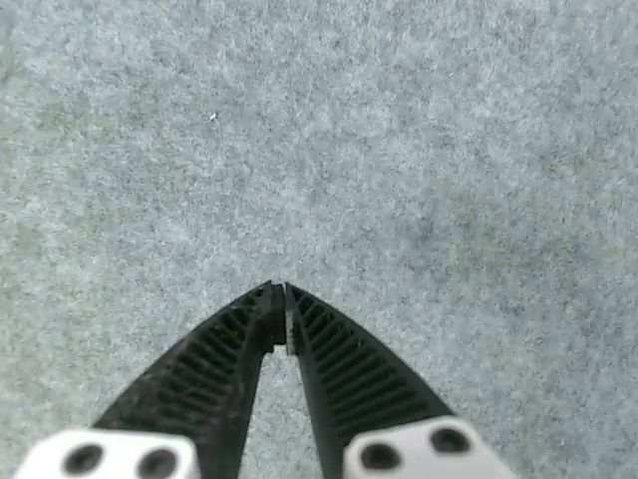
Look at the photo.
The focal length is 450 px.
The distance from the camera to the surface at (463,24) comes out to 21.6cm.
In this photo, of the surface at (145,380) and the surface at (52,220), the more distant one is the surface at (52,220).
The distance between the lens and the surface at (242,27) is 21.1cm.
Looking at the surface at (264,244) and the surface at (250,358), what sits nearer the lens is the surface at (250,358).
